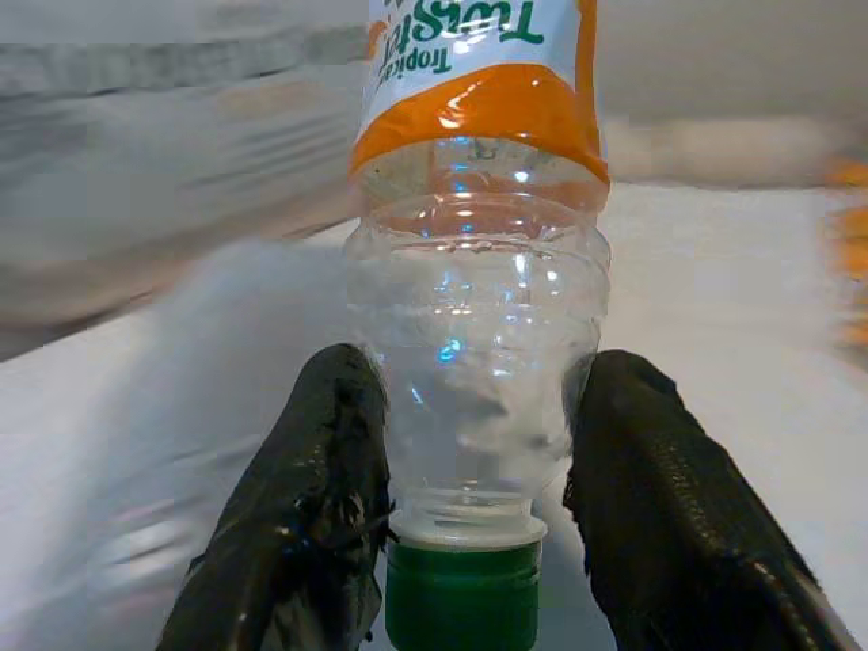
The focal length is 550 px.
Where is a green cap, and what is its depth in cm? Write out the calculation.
Position in the image: (465, 600)
Edge pixels: (387, 596), (537, 596)
Apparent size = 537 - 387 = 150 px
Real size ~ 2.3 cm
Distance from the camera = focal length * real size / apparent size = 550 * 2.3 / 150 = 8.4 cm
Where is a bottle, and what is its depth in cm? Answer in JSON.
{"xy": [478, 251], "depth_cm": 8.7}
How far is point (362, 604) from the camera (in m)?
0.071
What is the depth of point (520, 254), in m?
0.087
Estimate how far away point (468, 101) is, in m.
0.085
